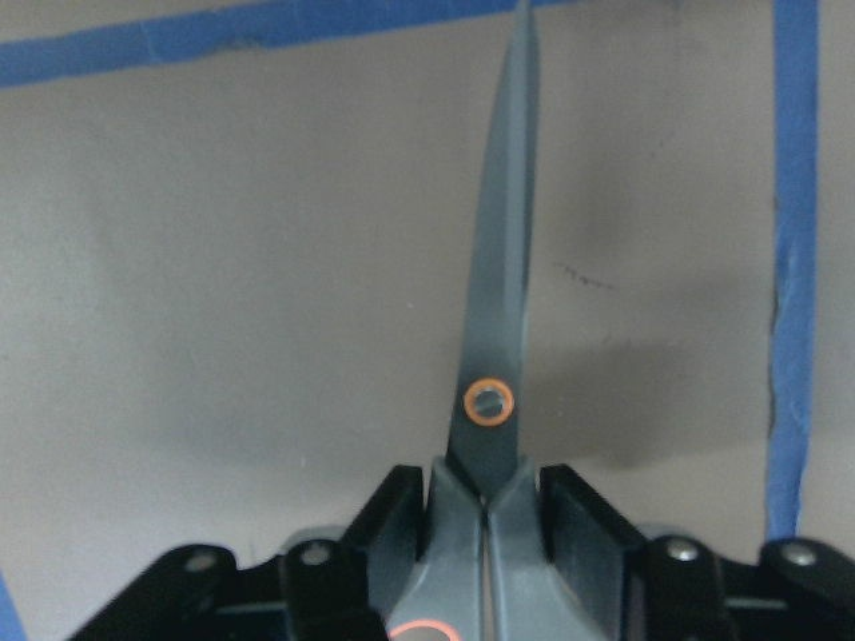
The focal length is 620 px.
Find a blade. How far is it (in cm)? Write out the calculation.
Location: (482, 453)
Opposite edges: (480, 492), (507, 53)
Size in the image = sqrt((507 - 480)^2 + (492 - 53)^2) = 440 px
Real size: about 10.3 cm
Distance from the camera = focal length * real size / size in the image = 620 * 10.3 / 440 = 14.5 cm
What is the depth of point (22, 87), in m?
0.155
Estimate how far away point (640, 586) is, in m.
0.093
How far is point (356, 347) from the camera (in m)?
0.169
